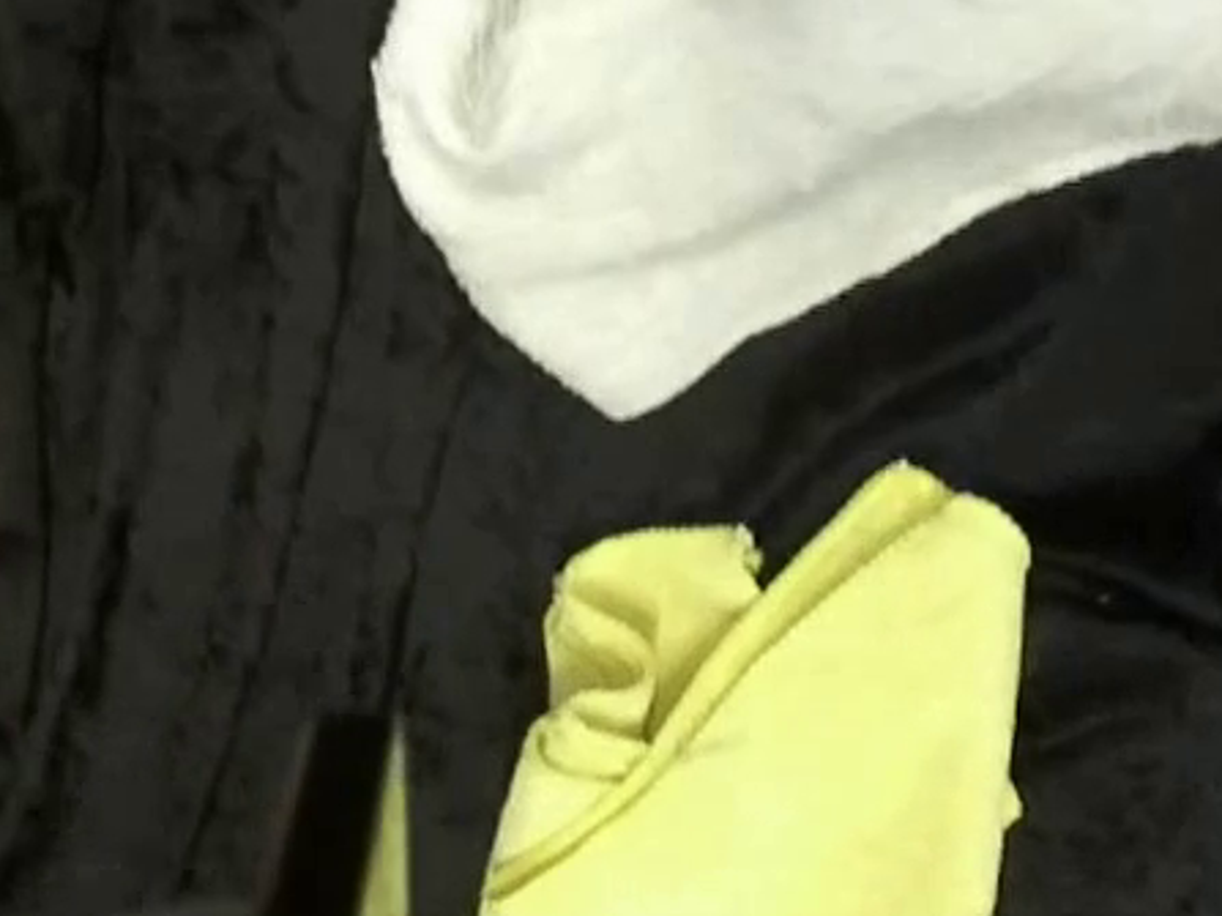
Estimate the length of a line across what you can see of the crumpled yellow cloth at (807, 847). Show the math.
Real span: about 12.3 cm
Edges: (511, 778), (995, 892)
Span in the image = sqrt((995 - 511)^2 + (892 - 778)^2) = 497 px
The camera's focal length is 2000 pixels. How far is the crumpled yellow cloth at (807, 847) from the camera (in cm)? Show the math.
Distance from the camera = focal length * real span / span in the image = 2000 * 12.3 / 497 = 49.5 cm
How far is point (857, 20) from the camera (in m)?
0.416
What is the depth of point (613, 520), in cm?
50.4
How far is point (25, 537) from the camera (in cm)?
51.6
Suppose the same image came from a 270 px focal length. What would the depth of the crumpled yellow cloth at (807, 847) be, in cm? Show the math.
Distance from the camera = focal length * real span / span in the image = 270 * 12.3 / 497 = 6.7 cm
